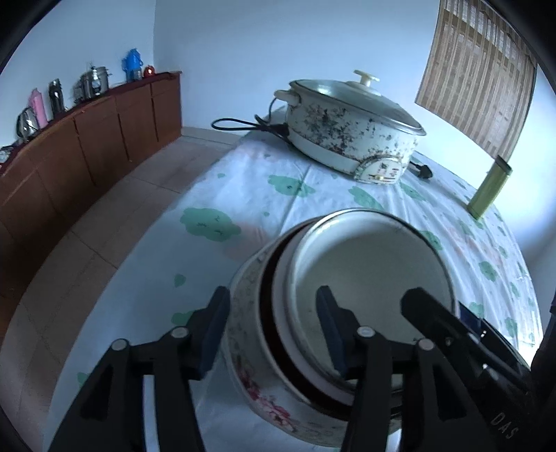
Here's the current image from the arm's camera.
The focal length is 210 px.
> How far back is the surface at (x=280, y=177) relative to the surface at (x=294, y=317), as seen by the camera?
about 8.7 in
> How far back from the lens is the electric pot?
about 11.2 in
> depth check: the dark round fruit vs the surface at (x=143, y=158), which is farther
not in frame
